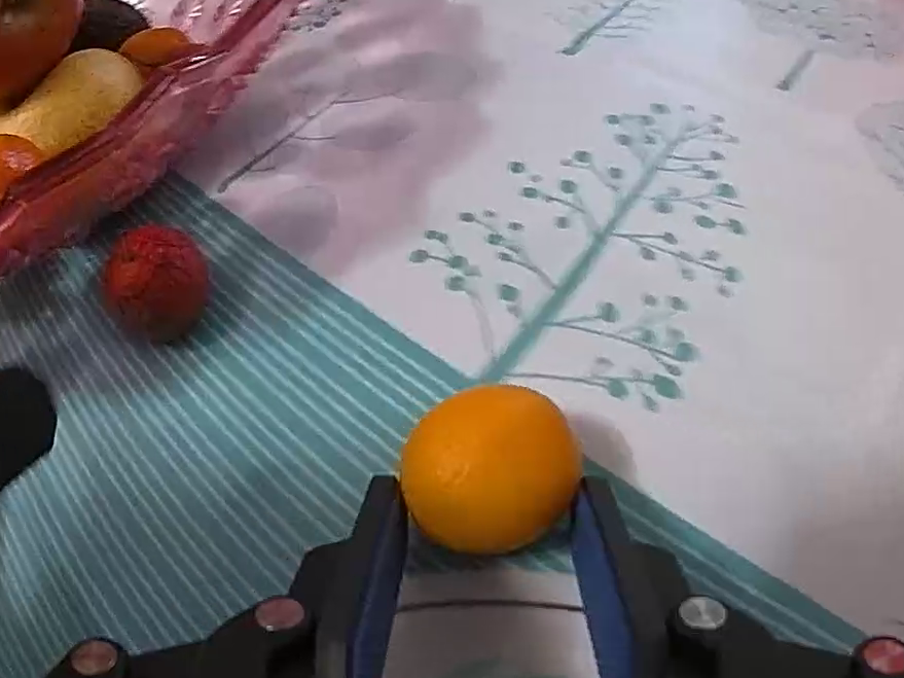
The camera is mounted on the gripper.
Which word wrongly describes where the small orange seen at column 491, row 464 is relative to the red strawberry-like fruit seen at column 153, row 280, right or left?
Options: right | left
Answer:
left
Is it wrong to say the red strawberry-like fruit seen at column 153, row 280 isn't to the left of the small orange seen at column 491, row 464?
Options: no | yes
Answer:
yes
